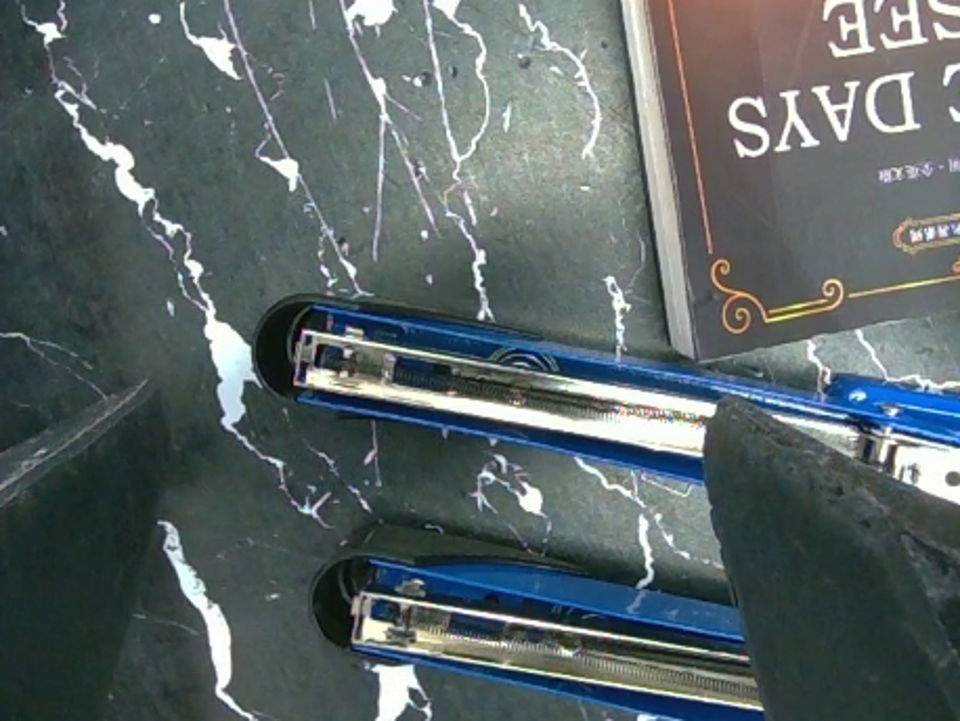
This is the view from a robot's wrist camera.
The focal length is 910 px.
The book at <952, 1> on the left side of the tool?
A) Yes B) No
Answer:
B) No
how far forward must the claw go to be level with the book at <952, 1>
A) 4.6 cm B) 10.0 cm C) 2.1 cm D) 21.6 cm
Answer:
B) 10.0 cm
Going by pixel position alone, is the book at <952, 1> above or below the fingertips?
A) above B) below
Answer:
A) above
